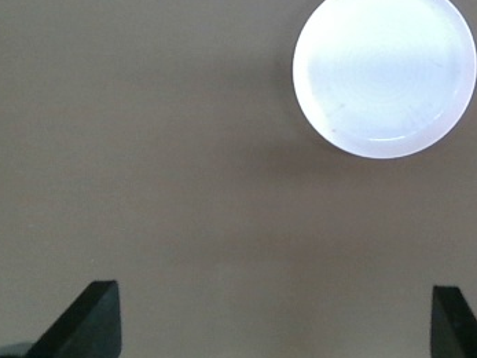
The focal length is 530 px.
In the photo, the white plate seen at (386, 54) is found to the right of the gripper.
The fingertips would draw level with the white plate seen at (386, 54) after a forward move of 39.1 centimeters.
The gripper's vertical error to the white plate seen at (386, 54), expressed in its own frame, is 6.6 centimeters up.
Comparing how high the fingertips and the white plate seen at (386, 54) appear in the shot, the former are lower.
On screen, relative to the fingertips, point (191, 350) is lower.
